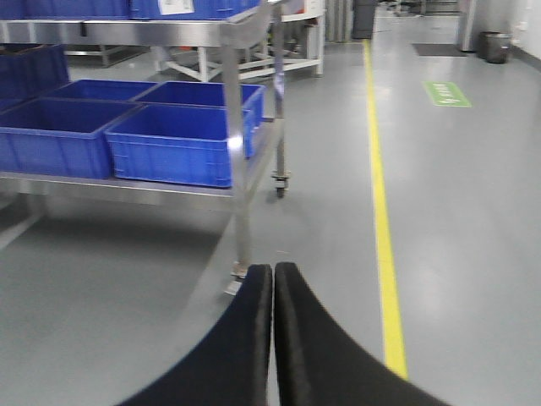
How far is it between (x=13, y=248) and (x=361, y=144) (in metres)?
1.921

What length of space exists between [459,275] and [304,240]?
58.4 cm

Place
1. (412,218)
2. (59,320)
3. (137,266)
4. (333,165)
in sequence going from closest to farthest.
(59,320) → (137,266) → (412,218) → (333,165)

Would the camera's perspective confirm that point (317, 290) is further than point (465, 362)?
Yes

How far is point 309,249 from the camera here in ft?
5.461

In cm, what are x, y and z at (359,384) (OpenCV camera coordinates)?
(1.4, 2.9, 6.2)

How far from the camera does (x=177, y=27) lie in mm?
1043

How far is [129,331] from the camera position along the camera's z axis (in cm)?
131.1

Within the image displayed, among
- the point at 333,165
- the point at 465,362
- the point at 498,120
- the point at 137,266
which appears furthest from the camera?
the point at 498,120

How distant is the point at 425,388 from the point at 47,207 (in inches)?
69.24

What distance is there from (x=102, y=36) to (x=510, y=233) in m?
1.668

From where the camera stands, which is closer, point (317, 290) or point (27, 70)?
point (317, 290)

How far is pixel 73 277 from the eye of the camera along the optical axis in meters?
1.555

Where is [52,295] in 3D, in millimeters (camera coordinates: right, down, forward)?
(-749, 373, 1465)

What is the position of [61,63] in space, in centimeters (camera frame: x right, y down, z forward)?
(-94.0, -57.0, 191.4)

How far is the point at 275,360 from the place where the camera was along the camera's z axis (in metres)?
0.104

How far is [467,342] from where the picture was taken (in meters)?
1.242

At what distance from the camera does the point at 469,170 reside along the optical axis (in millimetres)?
2257

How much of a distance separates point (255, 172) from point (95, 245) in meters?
0.781

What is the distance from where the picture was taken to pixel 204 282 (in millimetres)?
1512

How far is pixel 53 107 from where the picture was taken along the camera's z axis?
169.1cm

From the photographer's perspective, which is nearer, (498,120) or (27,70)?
(27,70)

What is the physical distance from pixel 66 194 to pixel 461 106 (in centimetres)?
288.6
